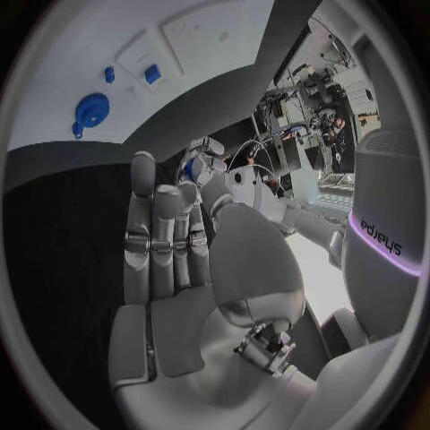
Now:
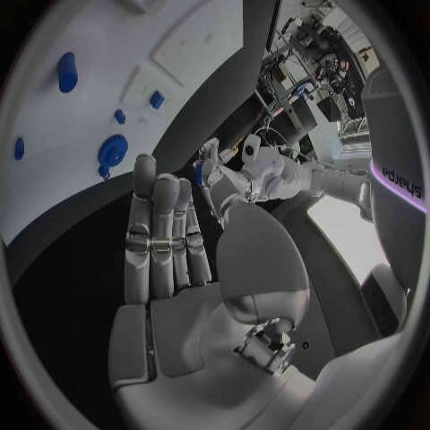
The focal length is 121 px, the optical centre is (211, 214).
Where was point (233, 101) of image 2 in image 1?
[229, 115]
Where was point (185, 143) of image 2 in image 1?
[171, 137]
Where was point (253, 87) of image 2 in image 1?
[251, 110]
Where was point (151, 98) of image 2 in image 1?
[148, 69]
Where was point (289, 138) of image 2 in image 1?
[273, 171]
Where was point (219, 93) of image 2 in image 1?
[217, 100]
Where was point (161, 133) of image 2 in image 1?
[149, 114]
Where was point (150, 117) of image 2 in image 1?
[140, 90]
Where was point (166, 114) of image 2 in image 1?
[158, 94]
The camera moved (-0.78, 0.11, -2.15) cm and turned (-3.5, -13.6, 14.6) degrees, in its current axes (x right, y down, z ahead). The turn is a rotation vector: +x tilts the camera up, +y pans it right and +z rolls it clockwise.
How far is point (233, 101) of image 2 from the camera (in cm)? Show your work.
In image 1: (229, 115)
Lens distortion: too large to triangulate
Depth ≈ 43.4 cm
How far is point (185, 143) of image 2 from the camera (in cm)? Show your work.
In image 1: (171, 137)
Lens distortion: too large to triangulate
Depth ≈ 48.3 cm
